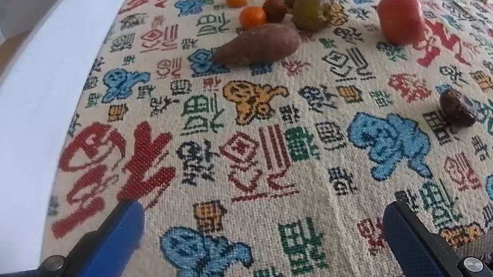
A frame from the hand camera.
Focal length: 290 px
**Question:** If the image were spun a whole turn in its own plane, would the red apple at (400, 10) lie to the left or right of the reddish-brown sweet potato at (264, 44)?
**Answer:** Right.

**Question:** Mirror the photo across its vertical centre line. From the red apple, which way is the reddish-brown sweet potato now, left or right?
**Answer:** Right.

